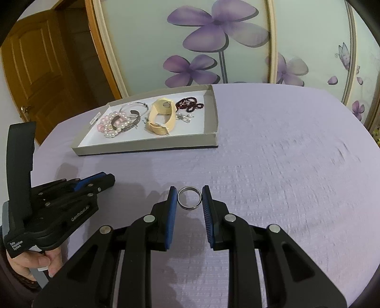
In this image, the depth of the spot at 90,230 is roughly 14.2 cm.
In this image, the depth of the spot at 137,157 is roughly 22.3 cm.
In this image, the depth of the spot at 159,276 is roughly 10.3 cm.
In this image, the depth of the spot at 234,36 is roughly 49.5 cm.
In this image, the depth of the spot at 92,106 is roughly 158.2 cm.
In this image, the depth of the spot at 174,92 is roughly 33.7 cm.
